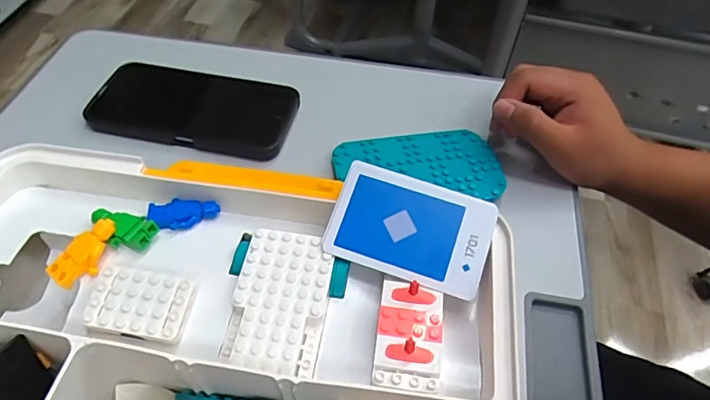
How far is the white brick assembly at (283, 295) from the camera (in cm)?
25.5
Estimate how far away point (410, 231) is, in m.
0.27
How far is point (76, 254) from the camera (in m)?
0.25
